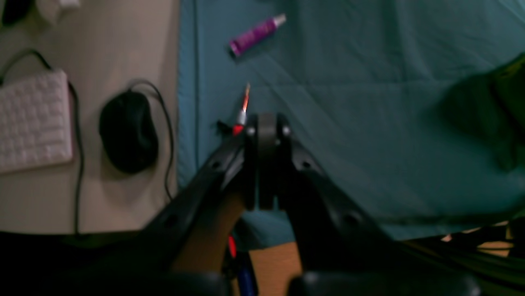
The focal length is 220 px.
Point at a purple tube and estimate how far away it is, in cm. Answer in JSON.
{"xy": [256, 35], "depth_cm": 30.5}
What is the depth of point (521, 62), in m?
0.27
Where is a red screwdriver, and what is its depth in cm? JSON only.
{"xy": [243, 109], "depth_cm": 29.1}
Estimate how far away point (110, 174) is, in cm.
28.9
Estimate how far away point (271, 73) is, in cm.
30.5
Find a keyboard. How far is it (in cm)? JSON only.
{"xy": [33, 119], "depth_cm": 29.3}
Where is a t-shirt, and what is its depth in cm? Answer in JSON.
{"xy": [492, 107], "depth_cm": 28.0}
